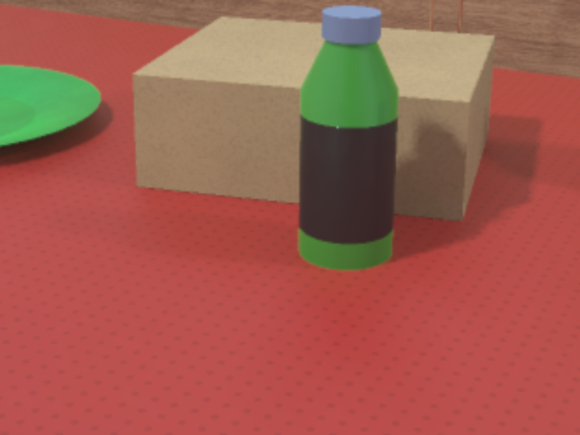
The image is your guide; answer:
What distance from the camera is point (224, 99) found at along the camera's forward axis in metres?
0.647

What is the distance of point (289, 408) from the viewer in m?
0.455

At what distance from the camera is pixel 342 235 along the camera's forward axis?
568 millimetres

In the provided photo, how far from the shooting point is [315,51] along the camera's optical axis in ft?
2.332

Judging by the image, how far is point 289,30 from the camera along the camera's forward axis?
0.765 metres

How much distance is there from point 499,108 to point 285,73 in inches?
9.88

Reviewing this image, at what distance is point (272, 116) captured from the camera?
64.3 centimetres

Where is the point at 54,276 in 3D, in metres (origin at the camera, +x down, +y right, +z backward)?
(0.030, -0.120, -0.568)

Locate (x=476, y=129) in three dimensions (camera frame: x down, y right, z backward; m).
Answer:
(-0.055, 0.116, -0.678)

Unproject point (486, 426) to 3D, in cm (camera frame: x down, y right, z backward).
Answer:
(8.3, 7.8, -44.4)

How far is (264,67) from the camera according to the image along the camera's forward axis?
67.0 centimetres

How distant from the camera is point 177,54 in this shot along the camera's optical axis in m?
0.698

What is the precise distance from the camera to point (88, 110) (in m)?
0.781
